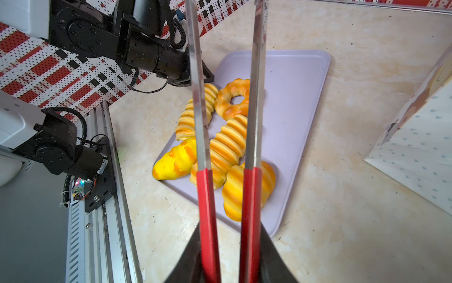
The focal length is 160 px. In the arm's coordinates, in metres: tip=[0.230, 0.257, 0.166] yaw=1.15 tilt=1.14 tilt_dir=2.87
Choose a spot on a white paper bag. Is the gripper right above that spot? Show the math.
White paper bag: pixel (415, 147)
Spot straight below the gripper: (227, 228)
Error right in the picture ≈ 0.173 m
Error up in the picture ≈ 0.071 m
Picture right, in the arm's axes = (cos(yaw), sin(yaw)) = (cos(1.15), sin(1.15)) = (0.408, 0.913)
Picture up, in the arm's axes = (-sin(yaw), cos(yaw)) = (-0.913, 0.408)
Move = error right * picture right + error up * picture up = 0.173 * (0.408, 0.913) + 0.071 * (-0.913, 0.408) = (0.006, 0.187) m
Target = tip + move = (0.230, 0.257) + (0.006, 0.187) = (0.236, 0.444) m
Length of the move = sqrt(0.006^2 + 0.187^2) = 0.187 m
Lined up (within 0.02 m)? 0.187 >= 0.02, so no
